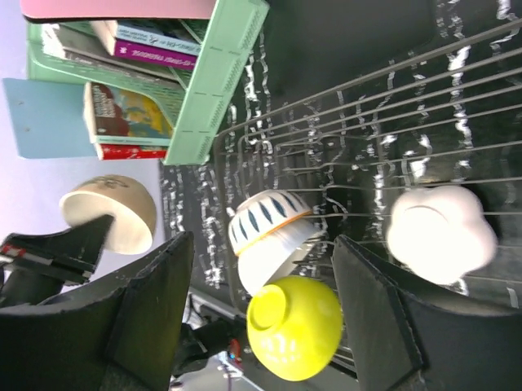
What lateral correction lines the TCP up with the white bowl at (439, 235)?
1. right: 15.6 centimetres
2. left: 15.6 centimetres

1. right: 15.6 centimetres

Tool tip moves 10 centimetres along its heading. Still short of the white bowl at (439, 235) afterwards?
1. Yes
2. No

2. No

